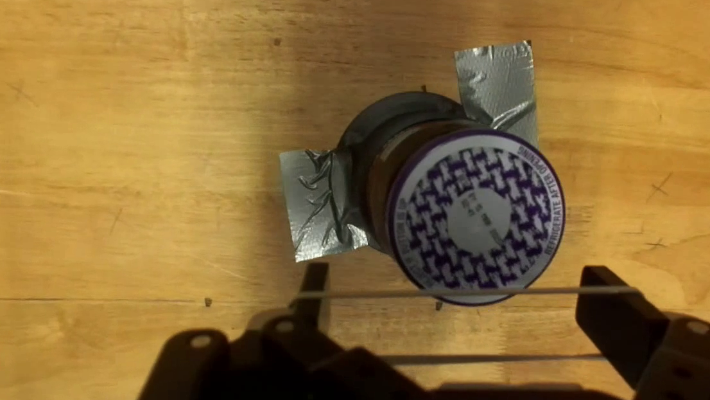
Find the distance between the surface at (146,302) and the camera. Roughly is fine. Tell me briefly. Roughly 0.31 m.
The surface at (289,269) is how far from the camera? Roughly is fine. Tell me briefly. 0.31 m from the camera.
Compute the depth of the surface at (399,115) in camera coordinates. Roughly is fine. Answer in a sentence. It's 0.28 m away.
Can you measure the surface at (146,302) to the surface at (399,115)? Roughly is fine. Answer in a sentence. That's roughly 0.20 m.
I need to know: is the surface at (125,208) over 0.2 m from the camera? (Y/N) Y
